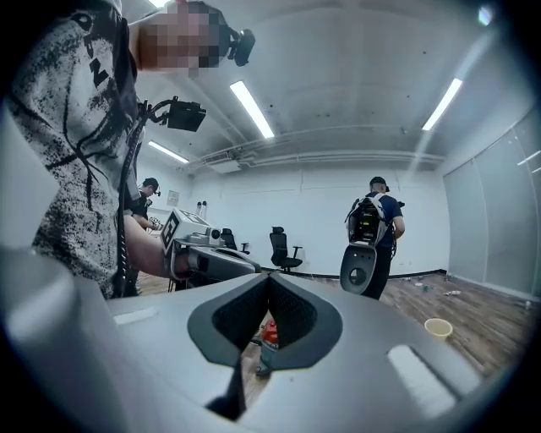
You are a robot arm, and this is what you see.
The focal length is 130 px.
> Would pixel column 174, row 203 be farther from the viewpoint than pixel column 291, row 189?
Yep
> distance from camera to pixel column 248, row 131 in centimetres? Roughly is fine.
304 cm
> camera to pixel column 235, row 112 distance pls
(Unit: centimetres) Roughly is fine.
242 cm
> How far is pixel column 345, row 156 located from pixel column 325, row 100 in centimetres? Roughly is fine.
135 cm
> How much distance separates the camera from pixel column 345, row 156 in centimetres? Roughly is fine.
254 cm
